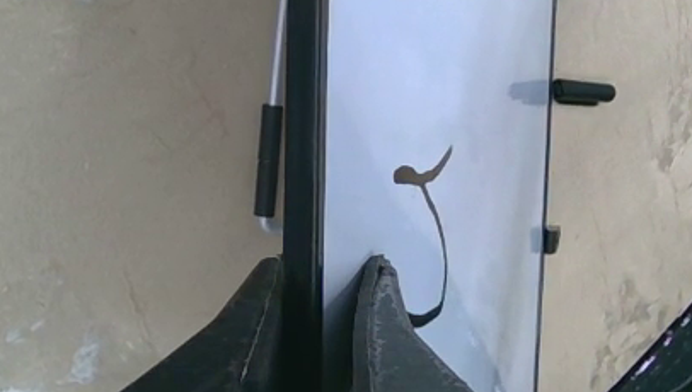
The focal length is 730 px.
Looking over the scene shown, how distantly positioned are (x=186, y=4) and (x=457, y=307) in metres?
0.194

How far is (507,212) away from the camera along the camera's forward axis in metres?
0.246

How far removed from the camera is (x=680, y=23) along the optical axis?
449 millimetres

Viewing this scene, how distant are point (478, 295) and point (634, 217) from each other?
11.10 inches

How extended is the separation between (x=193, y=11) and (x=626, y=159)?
0.280 m

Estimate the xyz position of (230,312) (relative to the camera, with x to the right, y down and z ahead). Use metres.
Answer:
(-0.017, 0.018, 0.113)

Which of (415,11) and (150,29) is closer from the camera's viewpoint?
(415,11)

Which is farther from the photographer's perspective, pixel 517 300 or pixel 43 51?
pixel 43 51

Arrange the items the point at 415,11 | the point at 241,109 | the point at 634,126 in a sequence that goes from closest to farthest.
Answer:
1. the point at 415,11
2. the point at 241,109
3. the point at 634,126

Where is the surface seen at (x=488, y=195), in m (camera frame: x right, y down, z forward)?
(0.044, 0.000, 0.225)

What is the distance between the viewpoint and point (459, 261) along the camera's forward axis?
0.670 feet

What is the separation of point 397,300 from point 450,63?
0.292 feet

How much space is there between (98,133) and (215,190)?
0.059m

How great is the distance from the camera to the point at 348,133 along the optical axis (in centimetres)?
13.3

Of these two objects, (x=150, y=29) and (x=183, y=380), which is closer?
(x=183, y=380)

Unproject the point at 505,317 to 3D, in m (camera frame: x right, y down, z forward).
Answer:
(0.055, 0.041, 0.251)

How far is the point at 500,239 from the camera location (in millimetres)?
239

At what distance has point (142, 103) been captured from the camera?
322mm

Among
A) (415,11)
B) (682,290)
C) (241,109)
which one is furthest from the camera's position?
(682,290)

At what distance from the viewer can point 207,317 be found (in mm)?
355

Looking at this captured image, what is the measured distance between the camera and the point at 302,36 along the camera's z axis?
0.119m

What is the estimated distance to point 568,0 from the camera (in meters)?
0.409

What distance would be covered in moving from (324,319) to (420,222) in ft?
0.177
